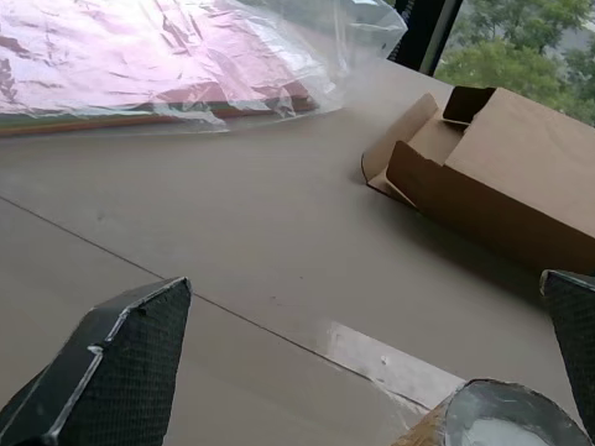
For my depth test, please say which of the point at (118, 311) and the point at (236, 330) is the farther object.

point at (236, 330)

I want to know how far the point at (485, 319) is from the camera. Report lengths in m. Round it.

0.26

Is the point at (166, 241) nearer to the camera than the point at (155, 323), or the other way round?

point at (155, 323)

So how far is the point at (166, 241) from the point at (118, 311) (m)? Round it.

0.19

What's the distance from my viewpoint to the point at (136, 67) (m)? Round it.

0.35

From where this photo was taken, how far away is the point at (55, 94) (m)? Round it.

0.31

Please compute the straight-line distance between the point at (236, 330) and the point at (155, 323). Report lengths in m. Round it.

0.15

